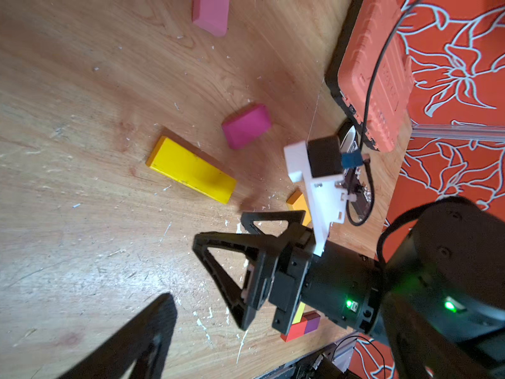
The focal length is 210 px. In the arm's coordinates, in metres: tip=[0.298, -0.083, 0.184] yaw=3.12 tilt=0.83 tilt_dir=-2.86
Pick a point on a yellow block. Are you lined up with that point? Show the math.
Yellow block: pixel (172, 161)
Where the gripper would land if it went straight down: (154, 208)
Error right in the image: about 0.017 m
Error up in the image: about 0.042 m
Image right, in the arm's axes = (cos(yaw), sin(yaw)) = (cos(3.12), sin(3.12)) = (-1.000, 0.022)
Image up, in the arm's axes = (-sin(yaw), cos(yaw)) = (-0.022, -1.000)
Move = error right * image right + error up * image up = 0.017 * (-1.000, 0.022) + 0.042 * (-0.022, -1.000) = (-0.018, -0.042) m
New position = tip + move = (0.298, -0.083) + (-0.018, -0.042) = (0.280, -0.125) m
Distance to move = sqrt((-0.018)^2 + (-0.042)^2) = 0.046 m
Lined up (within 0.02 m)? 0.046 >= 0.02, so no
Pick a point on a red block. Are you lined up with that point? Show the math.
Red block: pixel (298, 328)
Where the gripper would land if it went straight down: (154, 208)
Error right in the image: about 0.218 m
Error up in the image: about -0.293 m
Image right, in the arm's axes = (cos(yaw), sin(yaw)) = (cos(3.12), sin(3.12)) = (-1.000, 0.022)
Image up, in the arm's axes = (-sin(yaw), cos(yaw)) = (-0.022, -1.000)
Move = error right * image right + error up * image up = 0.218 * (-1.000, 0.022) + (-0.293) * (-0.022, -1.000) = (-0.212, 0.298) m
New position = tip + move = (0.298, -0.083) + (-0.212, 0.298) = (0.086, 0.215) m
Distance to move = sqrt((-0.212)^2 + 0.298^2) = 0.366 m
Lined up (within 0.02 m)? 0.366 >= 0.02, so no
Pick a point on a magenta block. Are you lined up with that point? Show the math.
Magenta block: pixel (246, 128)
Where the gripper would land if it went straight down: (154, 208)
Error right in the image: about 0.103 m
Error up in the image: about 0.069 m
Image right, in the arm's axes = (cos(yaw), sin(yaw)) = (cos(3.12), sin(3.12)) = (-1.000, 0.022)
Image up, in the arm's axes = (-sin(yaw), cos(yaw)) = (-0.022, -1.000)
Move = error right * image right + error up * image up = 0.103 * (-1.000, 0.022) + 0.069 * (-0.022, -1.000) = (-0.105, -0.067) m
New position = tip + move = (0.298, -0.083) + (-0.105, -0.067) = (0.193, -0.150) m
Distance to move = sqrt((-0.105)^2 + (-0.067)^2) = 0.125 m
Lined up (within 0.02 m)? 0.125 >= 0.02, so no
